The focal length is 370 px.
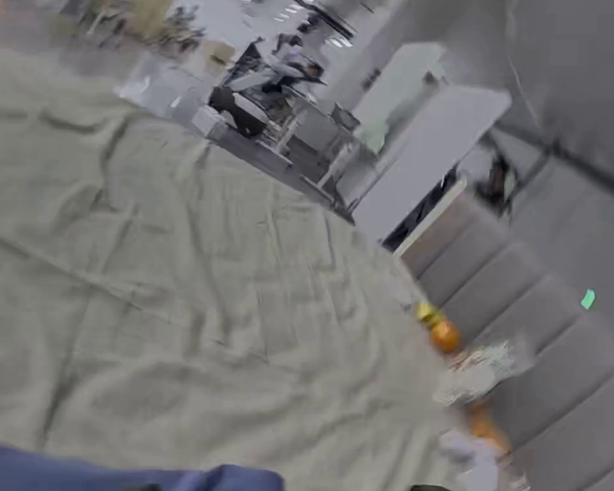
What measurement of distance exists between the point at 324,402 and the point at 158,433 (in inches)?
9.14

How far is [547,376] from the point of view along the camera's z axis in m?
0.724

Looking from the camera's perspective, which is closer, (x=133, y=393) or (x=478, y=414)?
(x=133, y=393)

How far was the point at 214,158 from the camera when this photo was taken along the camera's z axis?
1014 mm

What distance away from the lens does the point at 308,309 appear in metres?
0.601

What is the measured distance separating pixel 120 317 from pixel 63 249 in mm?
107

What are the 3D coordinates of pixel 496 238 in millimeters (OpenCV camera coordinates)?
(602, -46, 1092)

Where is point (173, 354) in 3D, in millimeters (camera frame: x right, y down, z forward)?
(-131, 103, 331)

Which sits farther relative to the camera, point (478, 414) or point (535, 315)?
point (535, 315)

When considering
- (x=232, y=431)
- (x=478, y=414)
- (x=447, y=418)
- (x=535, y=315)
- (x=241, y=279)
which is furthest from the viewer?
(x=535, y=315)

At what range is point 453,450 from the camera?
53.1 centimetres

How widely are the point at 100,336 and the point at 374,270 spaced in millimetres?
886

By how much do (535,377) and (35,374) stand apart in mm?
956

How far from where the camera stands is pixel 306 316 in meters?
0.579

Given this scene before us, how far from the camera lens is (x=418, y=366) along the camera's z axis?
0.715 meters

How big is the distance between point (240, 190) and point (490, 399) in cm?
83.0

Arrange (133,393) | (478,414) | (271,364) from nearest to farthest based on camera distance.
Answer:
(133,393)
(271,364)
(478,414)

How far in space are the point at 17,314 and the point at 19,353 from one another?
1.62 inches

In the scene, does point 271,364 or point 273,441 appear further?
point 271,364

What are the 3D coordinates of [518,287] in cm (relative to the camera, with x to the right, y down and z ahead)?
(59.3, 9.3, 92.8)

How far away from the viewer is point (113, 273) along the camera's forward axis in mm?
367

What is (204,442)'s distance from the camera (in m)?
0.268

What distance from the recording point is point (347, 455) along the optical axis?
371mm
